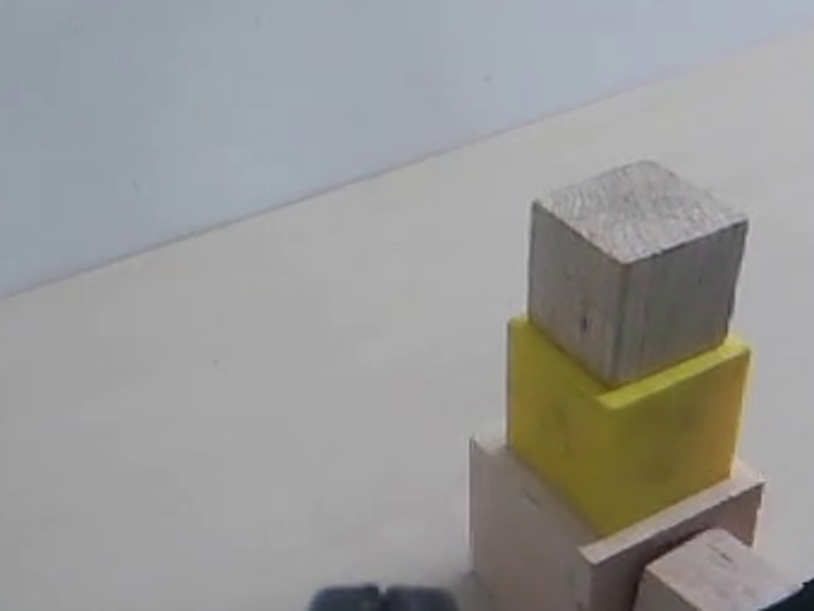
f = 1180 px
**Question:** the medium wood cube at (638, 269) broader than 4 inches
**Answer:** nope

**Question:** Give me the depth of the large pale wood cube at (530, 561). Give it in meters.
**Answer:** The large pale wood cube at (530, 561) sits about 0.416 meters away.

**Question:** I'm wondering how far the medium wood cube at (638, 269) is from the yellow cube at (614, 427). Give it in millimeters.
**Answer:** My estimate is 51 millimeters.

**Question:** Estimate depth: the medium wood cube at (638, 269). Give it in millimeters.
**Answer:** Roughly 331 millimeters.

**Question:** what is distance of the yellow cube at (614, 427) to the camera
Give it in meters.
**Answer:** The yellow cube at (614, 427) sits about 0.354 meters away.

